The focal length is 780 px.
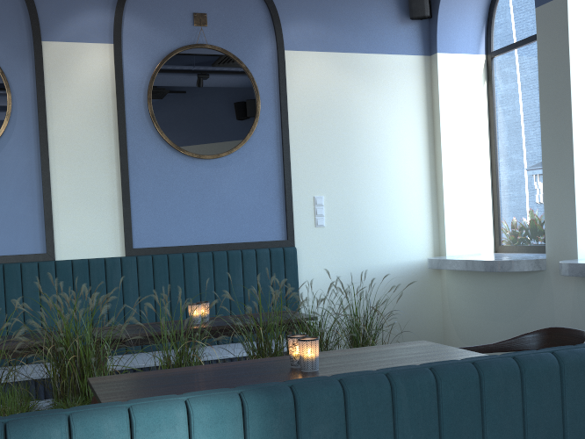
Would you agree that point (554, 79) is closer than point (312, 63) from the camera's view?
Yes

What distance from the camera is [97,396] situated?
8.44ft

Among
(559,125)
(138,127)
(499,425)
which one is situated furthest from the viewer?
(138,127)

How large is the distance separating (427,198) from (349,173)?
739mm

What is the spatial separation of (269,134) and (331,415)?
4.60 m

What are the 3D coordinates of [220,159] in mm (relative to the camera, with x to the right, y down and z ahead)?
(-539, -453, 5927)

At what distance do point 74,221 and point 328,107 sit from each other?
215 cm

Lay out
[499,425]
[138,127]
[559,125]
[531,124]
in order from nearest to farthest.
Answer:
[499,425], [559,125], [138,127], [531,124]

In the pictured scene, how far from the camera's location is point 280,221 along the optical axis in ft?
19.9

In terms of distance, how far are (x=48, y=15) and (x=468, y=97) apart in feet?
11.0

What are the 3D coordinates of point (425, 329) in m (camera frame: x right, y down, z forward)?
(1.12, 0.92, 6.47)

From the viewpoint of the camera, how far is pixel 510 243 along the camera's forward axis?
6414 millimetres

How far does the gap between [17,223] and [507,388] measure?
14.5 ft

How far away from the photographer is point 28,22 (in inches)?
216

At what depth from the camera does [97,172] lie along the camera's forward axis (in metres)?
5.62

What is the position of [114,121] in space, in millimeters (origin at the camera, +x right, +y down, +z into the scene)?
(-1277, -701, 5671)

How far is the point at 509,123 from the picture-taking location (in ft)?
20.9

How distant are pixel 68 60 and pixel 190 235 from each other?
1503 mm

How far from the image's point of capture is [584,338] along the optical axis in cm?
318

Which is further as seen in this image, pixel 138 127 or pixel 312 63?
pixel 312 63

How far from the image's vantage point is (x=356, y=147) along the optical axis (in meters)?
6.31

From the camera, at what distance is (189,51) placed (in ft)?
19.2

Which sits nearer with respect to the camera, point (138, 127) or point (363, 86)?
point (138, 127)
